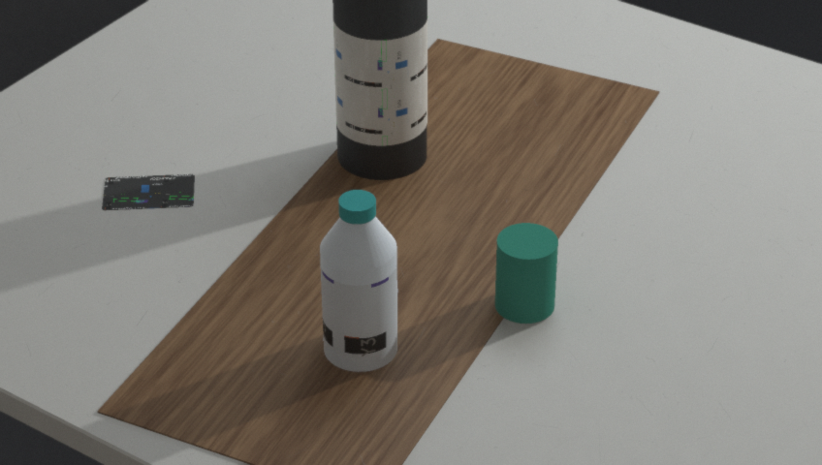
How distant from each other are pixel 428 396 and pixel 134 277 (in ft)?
1.02

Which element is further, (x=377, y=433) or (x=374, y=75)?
(x=374, y=75)

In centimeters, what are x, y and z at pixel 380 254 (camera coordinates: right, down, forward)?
(-2.5, 1.8, 149.6)

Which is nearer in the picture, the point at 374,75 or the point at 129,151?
the point at 374,75

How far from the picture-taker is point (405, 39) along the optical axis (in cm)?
169.6

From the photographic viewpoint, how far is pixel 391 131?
1749 mm

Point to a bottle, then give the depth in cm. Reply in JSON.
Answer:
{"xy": [359, 287], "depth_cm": 150.1}

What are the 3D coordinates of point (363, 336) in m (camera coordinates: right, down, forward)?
(-0.040, 0.086, 1.531)

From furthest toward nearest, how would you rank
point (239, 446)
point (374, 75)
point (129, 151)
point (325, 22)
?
point (325, 22), point (129, 151), point (374, 75), point (239, 446)

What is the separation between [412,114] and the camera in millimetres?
1750

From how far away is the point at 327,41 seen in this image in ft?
6.55

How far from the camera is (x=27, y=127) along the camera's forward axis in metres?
1.86

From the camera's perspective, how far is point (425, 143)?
179.3cm

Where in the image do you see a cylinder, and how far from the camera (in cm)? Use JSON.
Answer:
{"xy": [525, 272], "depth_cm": 157.2}

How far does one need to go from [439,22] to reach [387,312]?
0.58 metres

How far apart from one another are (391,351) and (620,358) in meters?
0.20

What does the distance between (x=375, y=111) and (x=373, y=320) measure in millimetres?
281

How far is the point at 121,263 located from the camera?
66.08 inches

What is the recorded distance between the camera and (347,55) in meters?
1.71
